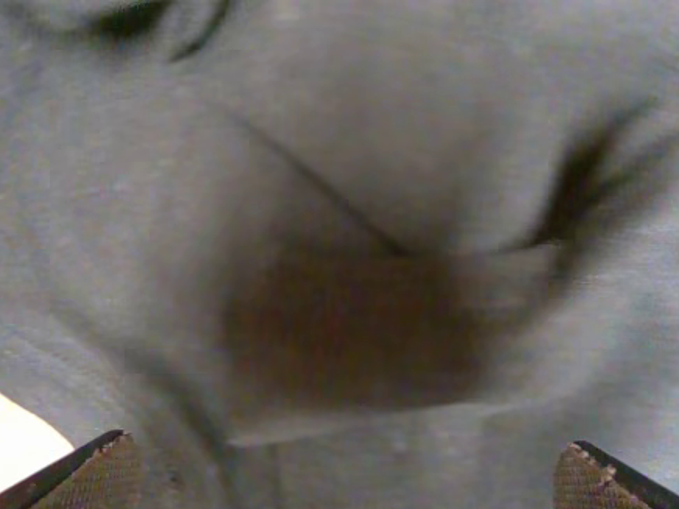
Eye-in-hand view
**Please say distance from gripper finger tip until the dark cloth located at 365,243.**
Roughly 6.5 cm.

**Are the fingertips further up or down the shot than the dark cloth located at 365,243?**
Down.

